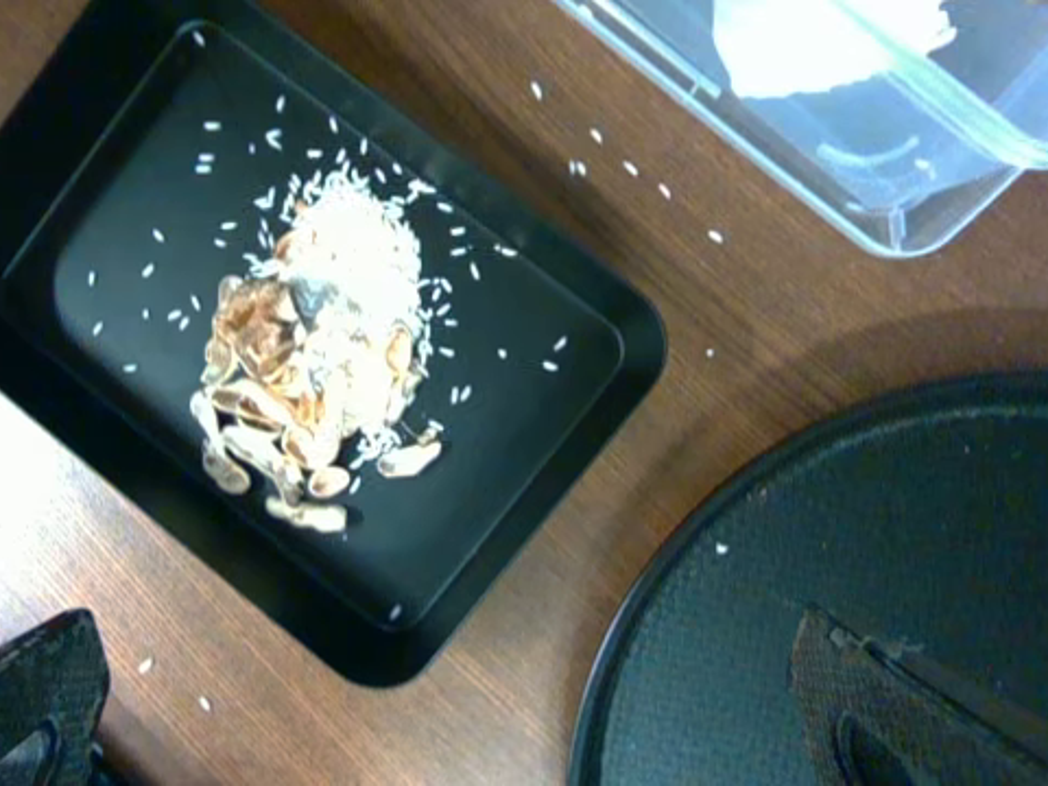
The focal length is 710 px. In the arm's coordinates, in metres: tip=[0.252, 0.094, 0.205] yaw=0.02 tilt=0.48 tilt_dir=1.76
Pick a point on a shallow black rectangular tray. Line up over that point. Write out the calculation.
Shallow black rectangular tray: pixel (573, 359)
Spot straight below the gripper: (495, 480)
Offset right in the image ≈ 0.033 m
Offset up in the image ≈ 0.053 m
Image right, in the arm's axes = (cos(yaw), sin(yaw)) = (cos(0.02), sin(0.02)) = (1.000, 0.020)
Image up, in the arm's axes = (-sin(yaw), cos(yaw)) = (-0.020, 1.000)
Move = offset right * image right + offset up * image up = 0.033 * (1.000, 0.020) + 0.053 * (-0.020, 1.000) = (0.032, 0.054) m
New position = tip + move = (0.252, 0.094) + (0.032, 0.054) = (0.284, 0.148) m
Length of the move = sqrt(0.032^2 + 0.054^2) = 0.063 m
Lined up already (within 0.02 m)? 0.063 >= 0.02, so no
